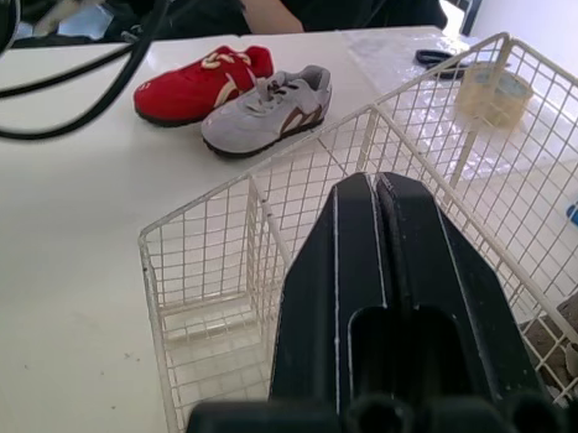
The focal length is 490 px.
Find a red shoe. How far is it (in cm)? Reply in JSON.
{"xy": [177, 98], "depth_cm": 52.5}
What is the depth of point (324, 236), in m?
0.074
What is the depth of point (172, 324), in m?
0.353
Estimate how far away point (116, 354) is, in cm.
32.8
